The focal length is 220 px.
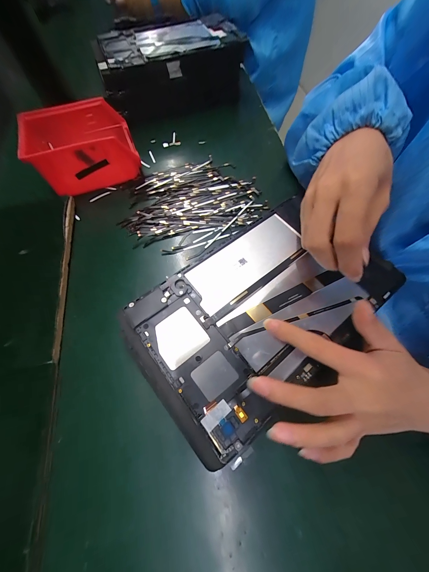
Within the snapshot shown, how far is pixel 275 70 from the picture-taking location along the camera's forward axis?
0.642 meters

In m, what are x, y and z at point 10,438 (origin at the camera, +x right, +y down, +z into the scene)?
(-0.204, 0.153, 0.220)

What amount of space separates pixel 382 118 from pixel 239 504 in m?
0.348

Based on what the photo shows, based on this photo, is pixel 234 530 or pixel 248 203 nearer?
pixel 234 530

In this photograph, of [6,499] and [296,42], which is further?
[296,42]

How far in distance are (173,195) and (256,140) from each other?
0.206 meters

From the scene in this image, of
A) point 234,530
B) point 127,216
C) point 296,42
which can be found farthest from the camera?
point 296,42

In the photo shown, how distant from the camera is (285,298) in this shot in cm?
21.1

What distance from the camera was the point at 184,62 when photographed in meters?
0.373

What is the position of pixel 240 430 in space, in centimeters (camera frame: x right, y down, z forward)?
(1.9, 10.8, 16.4)

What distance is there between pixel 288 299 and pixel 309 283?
0.029 m

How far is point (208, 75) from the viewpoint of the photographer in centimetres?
40.7

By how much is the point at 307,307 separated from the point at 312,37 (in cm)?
90.4

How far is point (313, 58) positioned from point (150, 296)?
0.962 m

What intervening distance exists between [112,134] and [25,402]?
1.348 feet

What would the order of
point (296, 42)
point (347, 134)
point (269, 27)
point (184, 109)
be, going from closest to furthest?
1. point (347, 134)
2. point (184, 109)
3. point (269, 27)
4. point (296, 42)

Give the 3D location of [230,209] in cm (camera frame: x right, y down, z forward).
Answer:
(2.4, -11.3, 32.6)

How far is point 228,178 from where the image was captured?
0.350 m

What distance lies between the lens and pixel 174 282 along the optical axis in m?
0.214

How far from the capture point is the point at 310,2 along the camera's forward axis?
1.921 ft

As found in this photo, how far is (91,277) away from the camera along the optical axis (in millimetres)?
295

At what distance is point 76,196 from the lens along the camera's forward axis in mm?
342

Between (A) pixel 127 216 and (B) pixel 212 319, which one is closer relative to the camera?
(B) pixel 212 319
